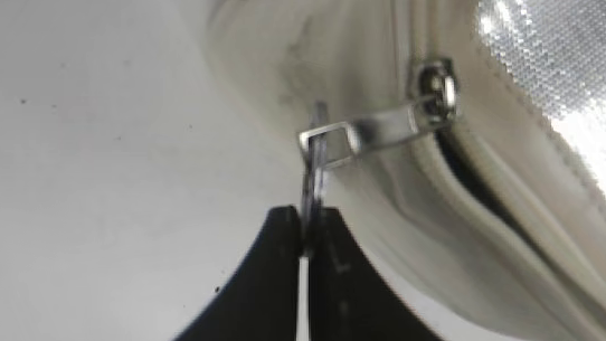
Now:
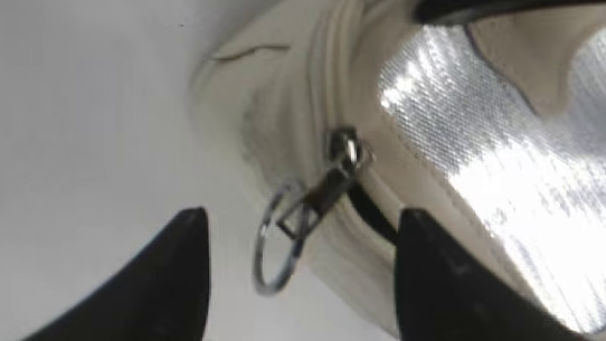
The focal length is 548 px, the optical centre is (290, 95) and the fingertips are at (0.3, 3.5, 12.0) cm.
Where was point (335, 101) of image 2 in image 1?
[429, 22]
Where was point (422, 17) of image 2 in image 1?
out of view
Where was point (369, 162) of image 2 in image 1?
[465, 108]
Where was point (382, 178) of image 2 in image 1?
[478, 130]
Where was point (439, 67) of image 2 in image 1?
out of view
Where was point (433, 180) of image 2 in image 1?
[539, 131]
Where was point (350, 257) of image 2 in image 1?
[427, 228]
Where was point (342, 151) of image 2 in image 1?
[434, 91]
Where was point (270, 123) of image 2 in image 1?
[326, 55]
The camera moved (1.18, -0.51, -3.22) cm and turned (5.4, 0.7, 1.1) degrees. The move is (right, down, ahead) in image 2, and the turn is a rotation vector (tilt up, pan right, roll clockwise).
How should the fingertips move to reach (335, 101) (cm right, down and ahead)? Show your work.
In image 1: (429, 22)
Lens distortion: small
With the camera's turn undone = (429, 22) rotated by (-5.4, -0.7, -1.1) degrees = (420, 72)
Parallax in x = 420 − 335 = 85 px
Pixels from centre = 420 − 290 = 130 px
Depth = (focal length × move right − pixels from centre × move ahead) ÷ parallax = (548 × 1.18 − 130 × (-3.22)) ÷ 85 = (646.64 − (-418.6)) ÷ 85 = 1065.24 ÷ 85 = 12.5 cm
Right of the camera = (x − centre x) × depth ÷ focal length = (335 − 290) × 12.5 ÷ 548 = 1.0 cm
Down from the camera = (y − centre y) × depth ÷ focal length = (101 − 95) × 12.5 ÷ 548 = 0.1 cm
From the fingertips = (right, down, depth) − fingertips = (1.0, 0.1, 12.5) − (0.3, 3.5, 12.0) = (0.7, -3.4, 0.5) cm
Between the fingers? no
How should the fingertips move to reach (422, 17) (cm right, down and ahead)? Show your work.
In image 1: out of view, so can't triangulate
Depth by eye ≈ 14.3 cm
Right of the camera = (x − centre x) × depth ÷ focal length = (422 − 290) × 14.3 ÷ 548 = 3.4 cm
Down from the camera = (y − centre y) × depth ÷ focal length = (17 − 95) × 14.3 ÷ 548 = -2.0 cm
From the fingertips = (right, down, depth) − fingertips = (3.4, -2.0, 14.3) − (0.3, 3.5, 12.0) = (3.1, -5.5, 2.3) cm
Between the fingers? no
